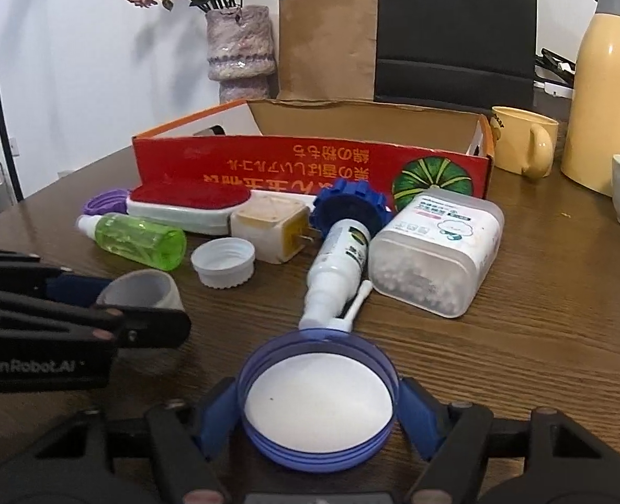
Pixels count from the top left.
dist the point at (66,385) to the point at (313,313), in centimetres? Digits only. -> 12.2
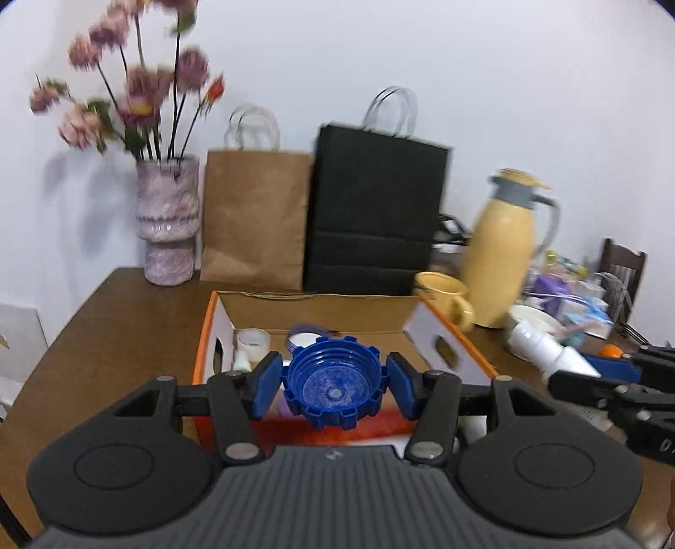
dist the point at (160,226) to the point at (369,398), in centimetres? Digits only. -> 50.4
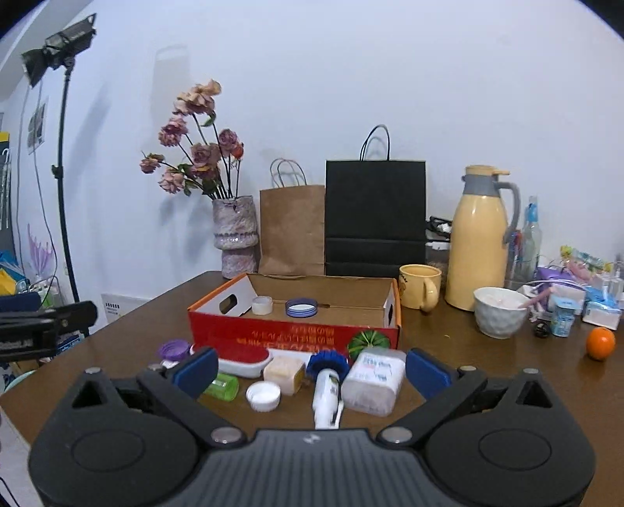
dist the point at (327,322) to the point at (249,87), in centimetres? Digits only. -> 75.7
